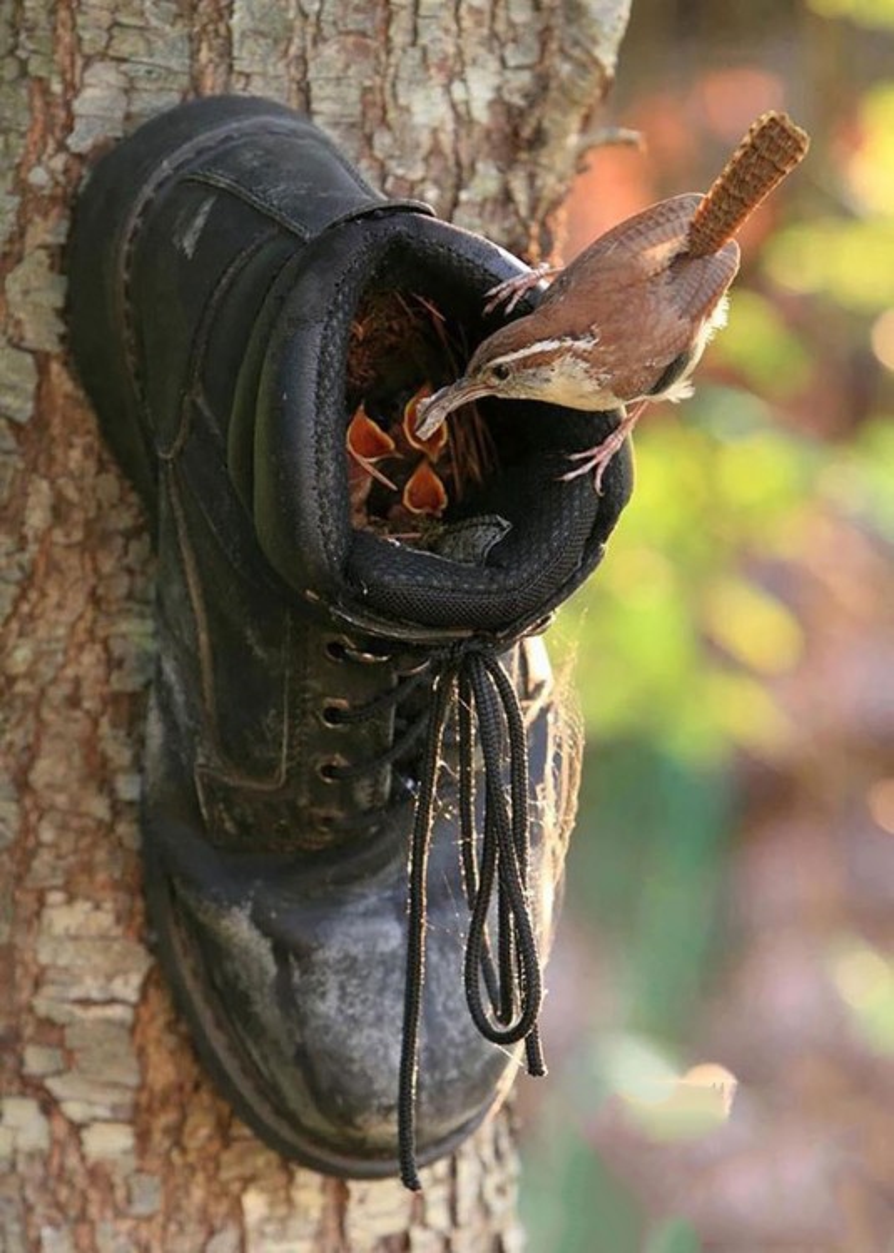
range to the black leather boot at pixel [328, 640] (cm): 85.0
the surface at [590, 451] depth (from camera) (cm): 81.1
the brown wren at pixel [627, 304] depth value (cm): 89.3
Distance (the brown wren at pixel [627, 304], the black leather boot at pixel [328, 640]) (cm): 12.8
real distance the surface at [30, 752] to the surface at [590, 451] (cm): 20.9
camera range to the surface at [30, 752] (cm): 93.1
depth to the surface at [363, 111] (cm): 93.9
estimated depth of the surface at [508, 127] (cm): 96.6
